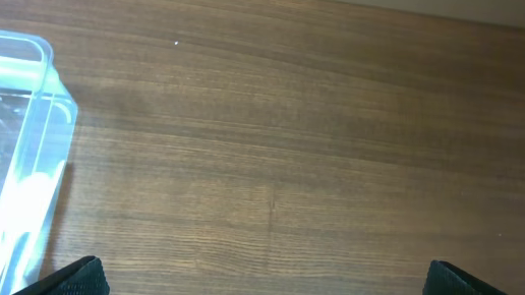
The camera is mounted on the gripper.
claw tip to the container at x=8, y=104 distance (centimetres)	40.1
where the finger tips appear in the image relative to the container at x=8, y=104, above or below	below
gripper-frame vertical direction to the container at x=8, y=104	down
